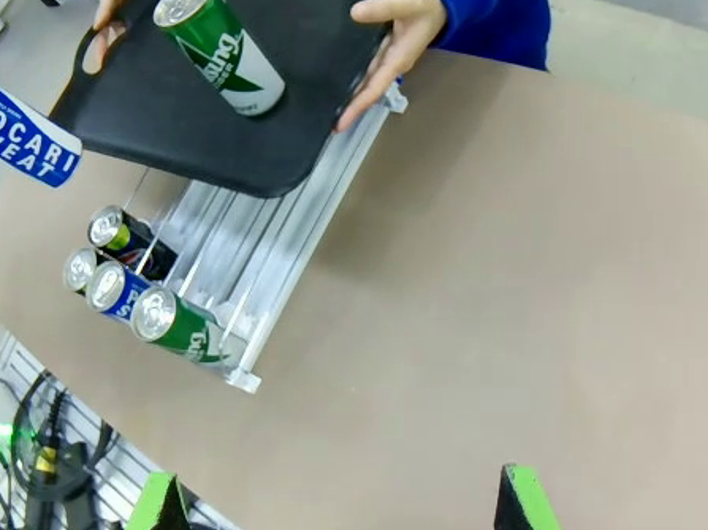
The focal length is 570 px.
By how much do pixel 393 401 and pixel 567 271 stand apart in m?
0.209

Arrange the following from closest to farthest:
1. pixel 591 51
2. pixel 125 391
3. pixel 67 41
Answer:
pixel 125 391
pixel 591 51
pixel 67 41

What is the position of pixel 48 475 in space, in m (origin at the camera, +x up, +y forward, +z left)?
(-0.337, 0.809, 0.502)

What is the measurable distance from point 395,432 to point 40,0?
387.2cm

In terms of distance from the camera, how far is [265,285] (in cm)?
63.3

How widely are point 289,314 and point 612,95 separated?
17.00 inches

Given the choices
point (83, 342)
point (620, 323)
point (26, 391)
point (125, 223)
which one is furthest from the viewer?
point (26, 391)

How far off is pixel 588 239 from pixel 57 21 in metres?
3.425

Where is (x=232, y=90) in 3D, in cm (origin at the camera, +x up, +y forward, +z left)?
(14.9, 47.1, 10.3)

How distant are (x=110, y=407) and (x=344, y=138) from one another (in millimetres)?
436

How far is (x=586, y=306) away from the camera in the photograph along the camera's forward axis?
0.511 metres

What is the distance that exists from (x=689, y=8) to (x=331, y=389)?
1830mm

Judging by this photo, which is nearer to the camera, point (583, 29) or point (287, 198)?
point (287, 198)

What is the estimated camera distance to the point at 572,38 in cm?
168.5

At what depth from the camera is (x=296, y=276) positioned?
0.626 m

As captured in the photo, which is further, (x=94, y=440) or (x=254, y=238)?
(x=94, y=440)

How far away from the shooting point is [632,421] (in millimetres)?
458

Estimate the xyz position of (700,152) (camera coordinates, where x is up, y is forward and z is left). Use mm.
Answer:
(123, 522, -361)

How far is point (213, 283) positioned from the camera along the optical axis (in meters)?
0.659

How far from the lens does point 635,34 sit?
1.614 m

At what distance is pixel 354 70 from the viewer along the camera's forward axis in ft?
1.574

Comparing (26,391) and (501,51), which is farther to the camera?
(26,391)

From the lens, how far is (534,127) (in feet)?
1.964
